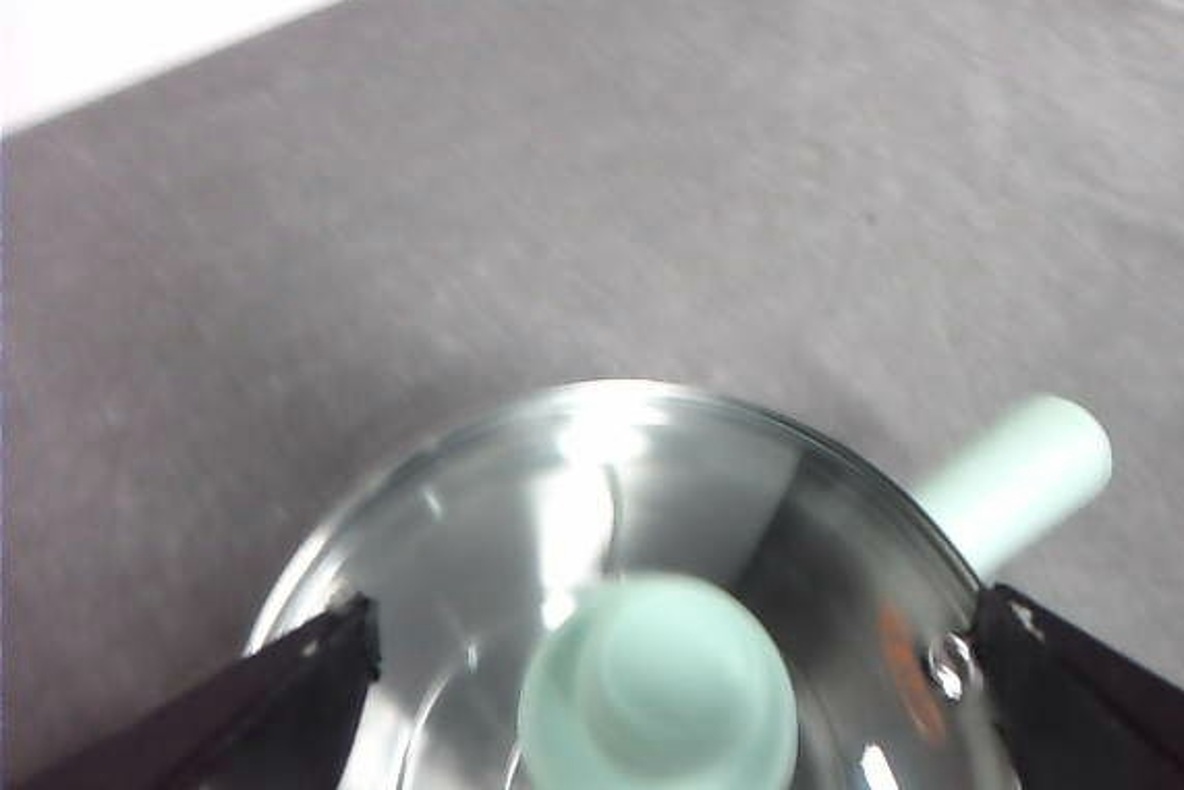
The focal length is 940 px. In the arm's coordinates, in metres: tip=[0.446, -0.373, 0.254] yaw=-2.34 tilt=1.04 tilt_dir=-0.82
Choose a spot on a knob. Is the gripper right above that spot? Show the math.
Knob: at (658, 726)
Where the gripper would land: (672, 704)
Gap right in the picture ~ -0.002 m
Gap up in the picture ~ -0.004 m
Picture right, in the arm's axes = (cos(yaw), sin(yaw)) = (cos(-2.34), sin(-2.34)) = (-0.696, -0.718)
Picture up, in the arm's axes = (-sin(yaw), cos(yaw)) = (0.718, -0.696)
Move = gap right * picture right + gap up * picture up = -0.002 * (-0.696, -0.718) + (-0.004) * (0.718, -0.696) = (-0.001, 0.004) m
New position = tip + move = (0.446, -0.373) + (-0.001, 0.004) = (0.445, -0.369) m
Distance to move = sqrt((-0.001)**2 + 0.004**2) = 0.004 m
Lined up (within 0.02 m)? 0.004 < 0.02, so yes
